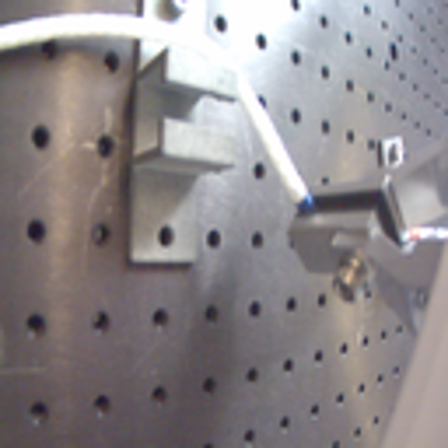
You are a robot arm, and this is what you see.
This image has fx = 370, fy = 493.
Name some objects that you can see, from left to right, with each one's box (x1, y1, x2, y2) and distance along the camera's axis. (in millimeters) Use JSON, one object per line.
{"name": "white cable", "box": [0, 14, 312, 203], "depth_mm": 111}
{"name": "gray metal bracket", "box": [130, 46, 238, 262], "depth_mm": 115}

